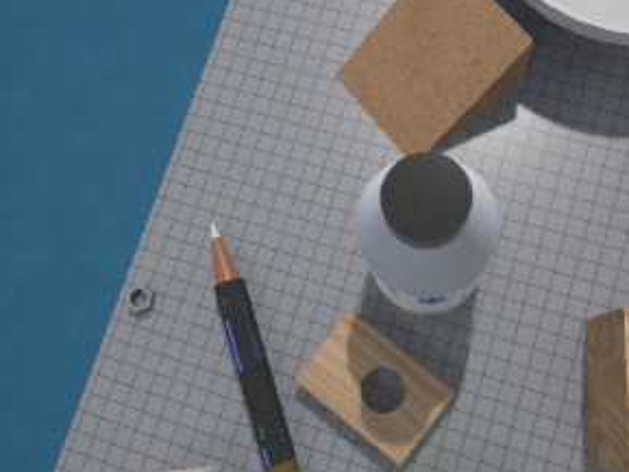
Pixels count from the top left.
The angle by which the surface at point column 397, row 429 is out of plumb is 90°.
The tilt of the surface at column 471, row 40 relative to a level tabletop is 29°.
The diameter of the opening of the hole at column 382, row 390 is 22 mm.
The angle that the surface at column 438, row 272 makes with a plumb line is 30°.
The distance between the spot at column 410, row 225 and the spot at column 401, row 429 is 130 mm.
